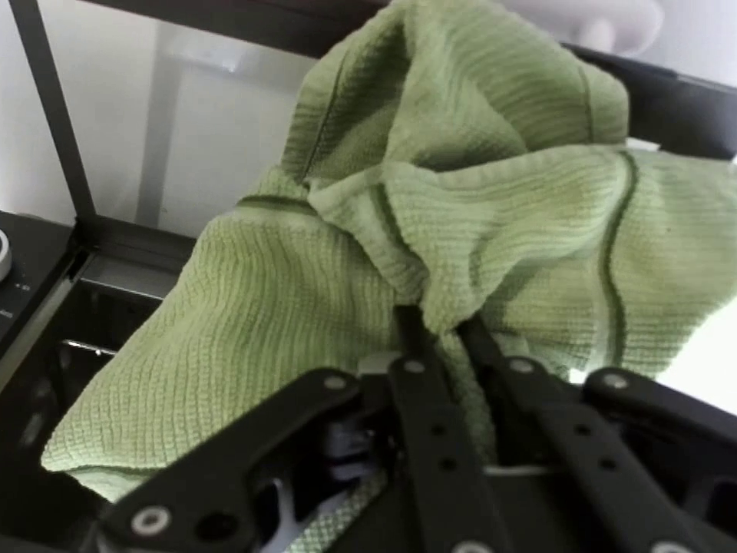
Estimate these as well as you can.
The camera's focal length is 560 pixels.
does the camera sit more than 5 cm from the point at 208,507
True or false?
True.
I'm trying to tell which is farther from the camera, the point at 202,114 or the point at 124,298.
The point at 124,298.
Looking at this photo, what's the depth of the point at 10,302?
28.6 cm.
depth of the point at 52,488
25.7 cm.
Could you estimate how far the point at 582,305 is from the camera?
15.2 cm.
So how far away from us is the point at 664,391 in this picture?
12.1 cm.
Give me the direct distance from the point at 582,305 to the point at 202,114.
19.6 cm.
